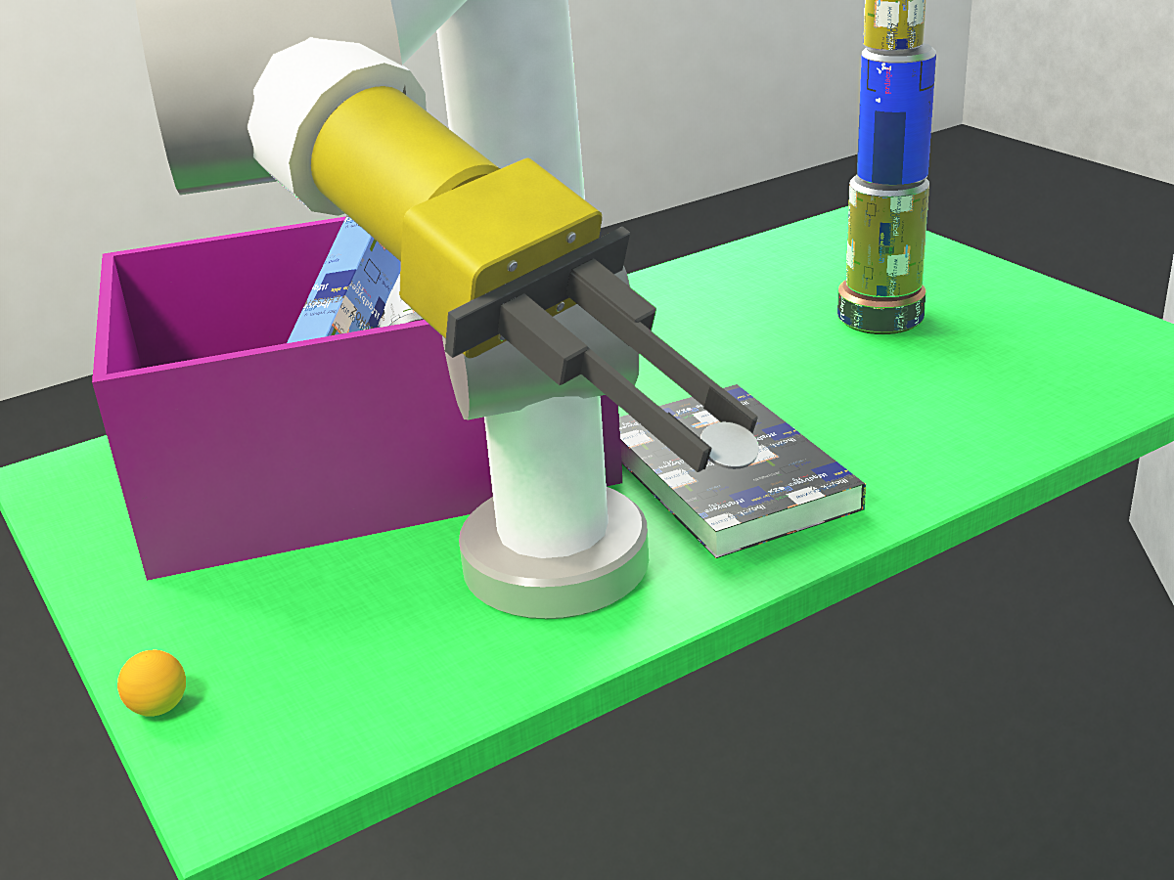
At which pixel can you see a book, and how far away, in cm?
(749, 495), 102.5 cm

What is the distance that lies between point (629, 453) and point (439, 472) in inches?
6.42

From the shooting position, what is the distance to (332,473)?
1.019 meters

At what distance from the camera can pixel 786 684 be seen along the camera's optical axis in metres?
2.174

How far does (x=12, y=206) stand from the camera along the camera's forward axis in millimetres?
3088

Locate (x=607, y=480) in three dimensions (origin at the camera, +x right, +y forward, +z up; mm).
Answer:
(16, 1093, -33)

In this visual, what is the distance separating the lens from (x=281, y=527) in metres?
1.029

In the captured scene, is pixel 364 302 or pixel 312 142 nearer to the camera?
pixel 312 142

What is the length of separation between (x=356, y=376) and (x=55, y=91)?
2418mm

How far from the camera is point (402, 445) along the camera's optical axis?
1.025 meters

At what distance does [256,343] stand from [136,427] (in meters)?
0.274

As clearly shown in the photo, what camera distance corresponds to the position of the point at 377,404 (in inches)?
39.48

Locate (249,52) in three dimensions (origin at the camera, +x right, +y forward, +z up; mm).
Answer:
(-155, 615, 178)

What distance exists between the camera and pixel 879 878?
1819 mm

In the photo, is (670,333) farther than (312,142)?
Yes

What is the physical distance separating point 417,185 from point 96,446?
0.734 m

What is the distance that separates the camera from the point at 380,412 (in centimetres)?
100.6

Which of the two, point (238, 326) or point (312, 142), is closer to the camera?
point (312, 142)
